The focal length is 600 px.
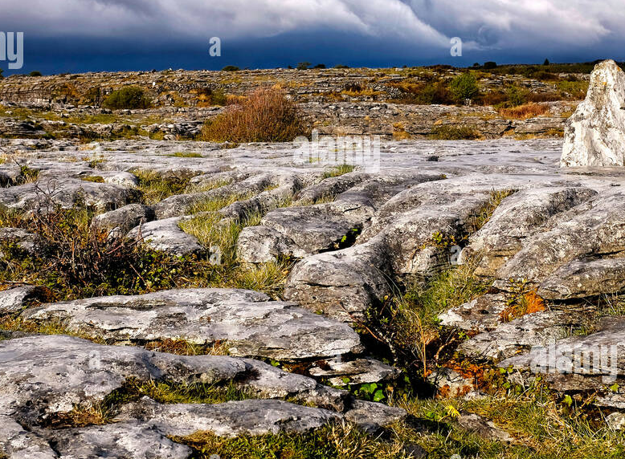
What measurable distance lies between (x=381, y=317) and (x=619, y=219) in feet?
12.0

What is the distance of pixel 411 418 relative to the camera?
5.88 metres

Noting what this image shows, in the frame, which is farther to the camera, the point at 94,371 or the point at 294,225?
the point at 294,225

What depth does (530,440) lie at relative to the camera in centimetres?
598

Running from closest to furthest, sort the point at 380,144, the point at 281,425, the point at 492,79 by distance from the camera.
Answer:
1. the point at 281,425
2. the point at 380,144
3. the point at 492,79

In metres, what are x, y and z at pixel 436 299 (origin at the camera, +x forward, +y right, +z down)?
(8.66, 1.81, 1.01)

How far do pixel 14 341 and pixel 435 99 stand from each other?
134 ft

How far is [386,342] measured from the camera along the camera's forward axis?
755cm

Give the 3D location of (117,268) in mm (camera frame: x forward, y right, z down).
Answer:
(9603, -3063, 601)

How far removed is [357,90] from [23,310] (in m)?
42.4

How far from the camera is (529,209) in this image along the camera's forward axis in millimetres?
9188

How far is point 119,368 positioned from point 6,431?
1.15 meters

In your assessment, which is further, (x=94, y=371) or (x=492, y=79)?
(x=492, y=79)

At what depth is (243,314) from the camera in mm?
7385

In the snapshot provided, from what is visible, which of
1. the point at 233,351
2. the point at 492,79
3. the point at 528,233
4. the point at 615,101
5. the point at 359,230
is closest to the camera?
the point at 233,351

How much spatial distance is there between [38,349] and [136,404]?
4.72ft

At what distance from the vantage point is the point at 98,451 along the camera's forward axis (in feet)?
14.3

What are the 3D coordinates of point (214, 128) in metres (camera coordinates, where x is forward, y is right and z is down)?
(28.75, -4.73, -4.89)

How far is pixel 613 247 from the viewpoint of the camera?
26.5 feet

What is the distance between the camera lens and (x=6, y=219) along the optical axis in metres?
11.9

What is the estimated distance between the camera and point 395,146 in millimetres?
24665

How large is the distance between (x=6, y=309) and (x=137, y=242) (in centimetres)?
238

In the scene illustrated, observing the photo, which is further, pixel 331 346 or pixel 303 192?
pixel 303 192
